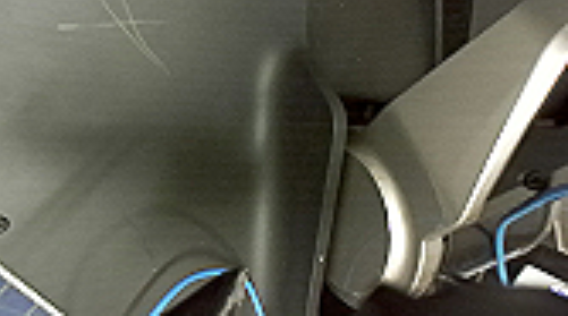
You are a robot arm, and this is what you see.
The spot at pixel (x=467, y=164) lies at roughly 0.148 metres from the camera.
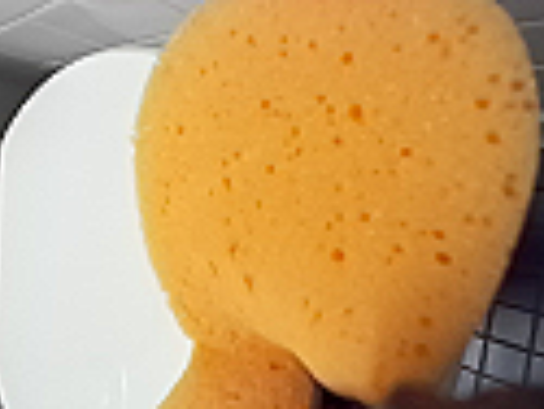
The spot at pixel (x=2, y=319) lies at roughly 0.425 metres from the camera.
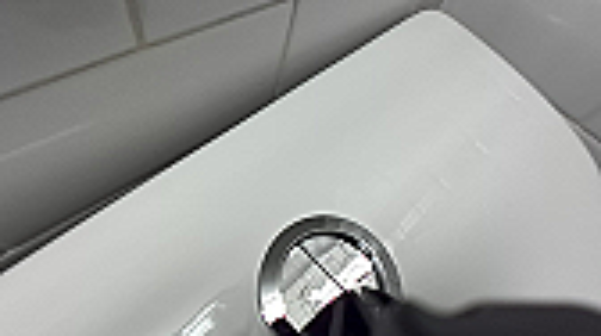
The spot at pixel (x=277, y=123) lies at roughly 0.291 metres from the camera.
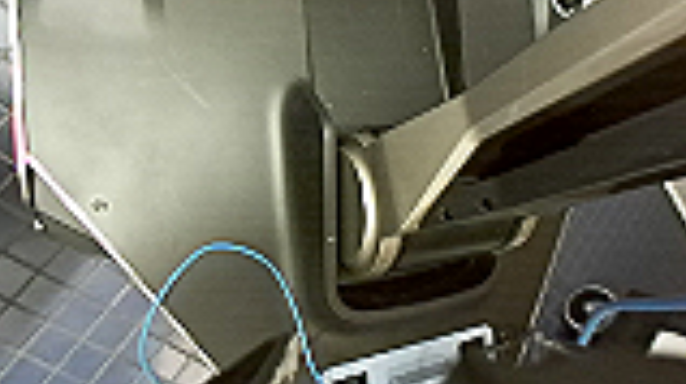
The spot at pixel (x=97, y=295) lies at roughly 0.560 metres from the camera.
